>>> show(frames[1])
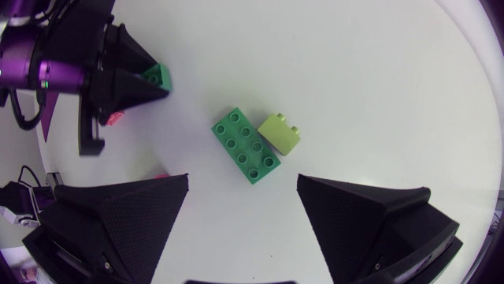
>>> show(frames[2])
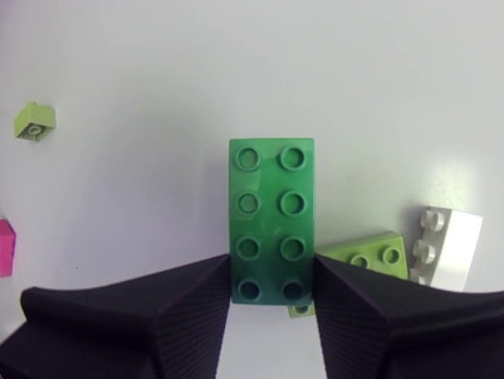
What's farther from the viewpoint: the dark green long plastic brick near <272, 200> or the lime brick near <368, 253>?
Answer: The lime brick.
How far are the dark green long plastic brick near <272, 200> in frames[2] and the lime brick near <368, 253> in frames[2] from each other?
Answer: 5.7 centimetres.
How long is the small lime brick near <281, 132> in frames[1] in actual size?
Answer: 3.0 centimetres.
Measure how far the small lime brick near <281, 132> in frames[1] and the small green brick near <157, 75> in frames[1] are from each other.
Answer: 14.7 centimetres.
